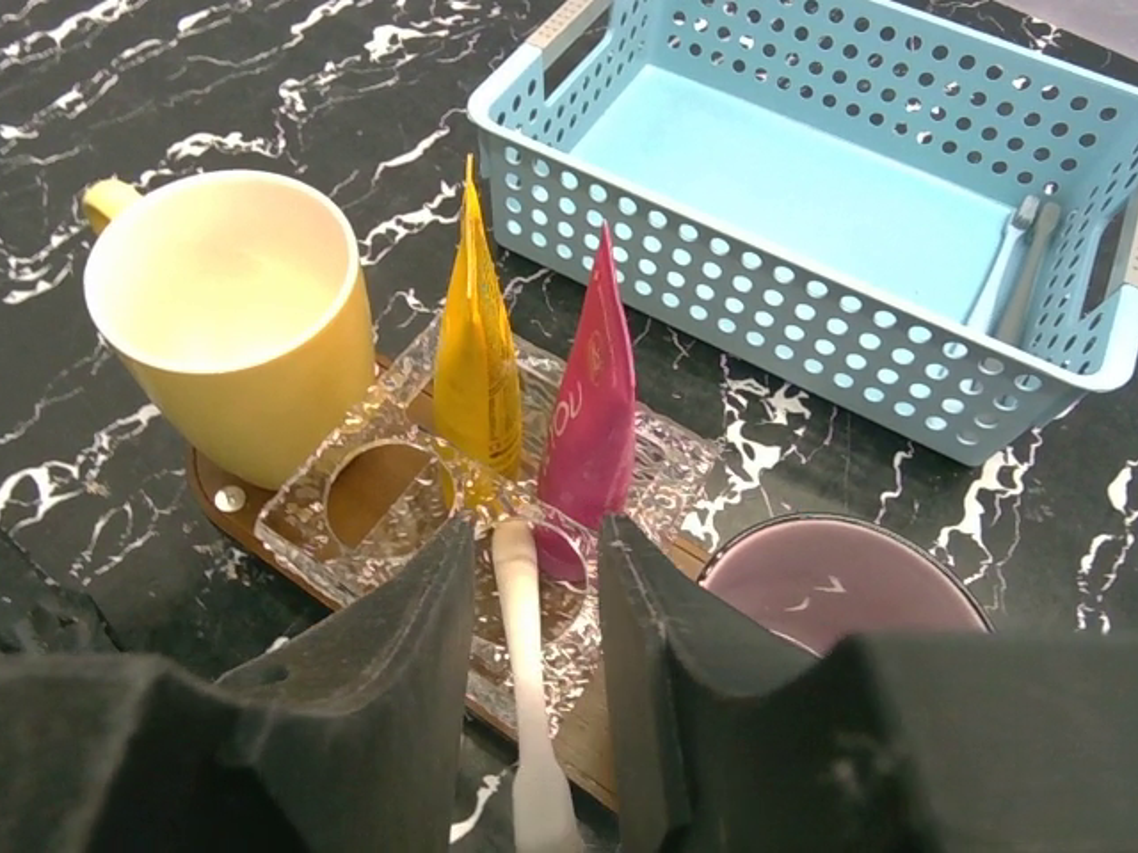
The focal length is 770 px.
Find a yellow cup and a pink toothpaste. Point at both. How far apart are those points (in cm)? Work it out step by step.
Yellow cup: at (226, 322), depth ≈ 25.3 cm
Pink toothpaste: at (593, 409), depth ≈ 18.8 cm
Difference in the image plane ≈ 12.1 cm
Depth difference = 25.3 - 18.8 = 6.5 cm
Distance = √(difference in the image plane² + depth difference²) = √(12.1² + 6.5²) = 13.7 cm
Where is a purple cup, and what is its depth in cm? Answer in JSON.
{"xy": [840, 578], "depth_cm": 23.1}
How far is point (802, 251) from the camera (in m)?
0.424
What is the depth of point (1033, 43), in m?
0.549
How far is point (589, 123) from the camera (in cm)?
46.2
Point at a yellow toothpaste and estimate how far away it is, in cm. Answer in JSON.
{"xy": [477, 358], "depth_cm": 19.2}
